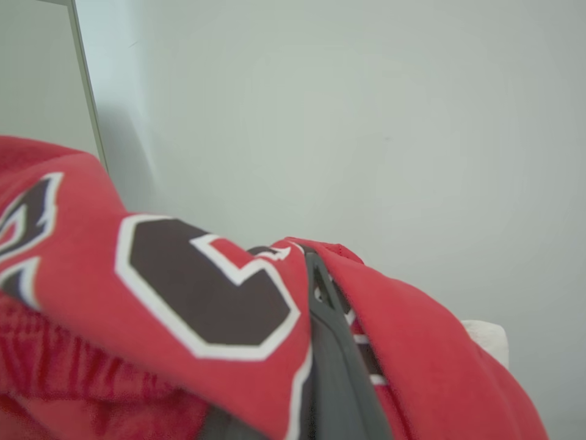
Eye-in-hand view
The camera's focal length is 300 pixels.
How far back from the point at (534, 107) is the point at (290, 139) along the optical axis in inches? Just the number.
8.6
Can you tell how much farther the camera is from the point at (171, 142) than from the point at (502, 172) in inches? Just the number.
15.8
closest to cam between the point at (180, 38) and the point at (289, 29)?
point at (289, 29)
